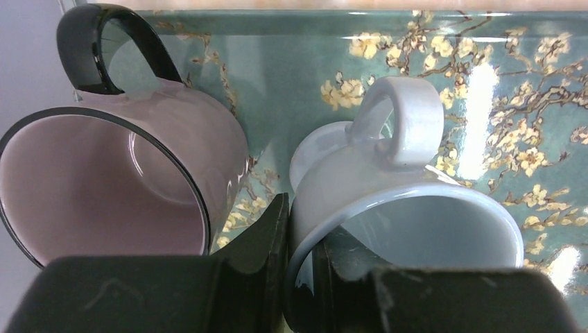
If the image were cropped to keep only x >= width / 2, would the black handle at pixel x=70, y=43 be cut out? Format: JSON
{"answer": "yes"}
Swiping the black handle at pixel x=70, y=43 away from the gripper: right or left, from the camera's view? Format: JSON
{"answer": "left"}
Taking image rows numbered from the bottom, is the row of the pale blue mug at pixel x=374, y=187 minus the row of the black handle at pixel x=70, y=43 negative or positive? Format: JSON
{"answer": "negative"}
